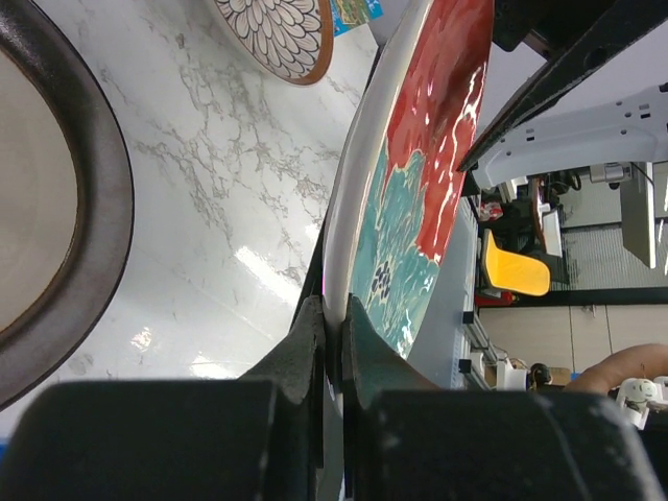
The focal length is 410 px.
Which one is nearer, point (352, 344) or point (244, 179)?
point (352, 344)

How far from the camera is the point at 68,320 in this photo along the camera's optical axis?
20.4cm

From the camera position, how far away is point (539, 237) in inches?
130.91

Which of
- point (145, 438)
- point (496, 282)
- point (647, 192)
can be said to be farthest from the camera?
point (496, 282)

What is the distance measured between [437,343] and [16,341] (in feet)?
2.198

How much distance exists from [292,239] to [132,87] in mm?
197

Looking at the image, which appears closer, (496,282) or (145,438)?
(145,438)

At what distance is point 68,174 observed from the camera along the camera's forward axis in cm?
22.1

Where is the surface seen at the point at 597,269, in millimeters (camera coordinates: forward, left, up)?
(3737, -2373, -163)

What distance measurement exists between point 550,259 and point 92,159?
379.5cm

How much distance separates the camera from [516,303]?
3.920 meters

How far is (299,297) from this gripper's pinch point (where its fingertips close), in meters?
0.275

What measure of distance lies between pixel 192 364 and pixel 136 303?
65 millimetres

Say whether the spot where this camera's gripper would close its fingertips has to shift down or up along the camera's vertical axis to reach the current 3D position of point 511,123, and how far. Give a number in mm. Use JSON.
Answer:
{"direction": "up", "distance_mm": 87}

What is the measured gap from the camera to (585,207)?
4.091m

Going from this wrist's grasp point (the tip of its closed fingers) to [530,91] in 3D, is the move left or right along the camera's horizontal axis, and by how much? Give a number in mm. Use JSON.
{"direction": "right", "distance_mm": 98}

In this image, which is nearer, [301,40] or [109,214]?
[109,214]

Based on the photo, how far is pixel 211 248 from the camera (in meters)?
0.326

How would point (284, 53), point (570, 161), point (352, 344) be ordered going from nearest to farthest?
point (352, 344) < point (284, 53) < point (570, 161)

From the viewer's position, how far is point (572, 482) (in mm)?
29

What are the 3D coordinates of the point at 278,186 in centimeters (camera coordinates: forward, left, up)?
(40.7, 6.1, 6.5)

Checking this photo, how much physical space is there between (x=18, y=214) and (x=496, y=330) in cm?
408.3

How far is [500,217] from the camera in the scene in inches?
164.47

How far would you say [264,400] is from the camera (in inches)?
1.41

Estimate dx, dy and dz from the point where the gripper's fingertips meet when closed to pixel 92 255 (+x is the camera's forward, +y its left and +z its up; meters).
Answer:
(0.070, 0.132, 0.017)

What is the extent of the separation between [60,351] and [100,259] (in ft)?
0.167

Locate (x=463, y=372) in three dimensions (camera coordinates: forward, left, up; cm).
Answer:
(84.1, -25.5, -24.7)
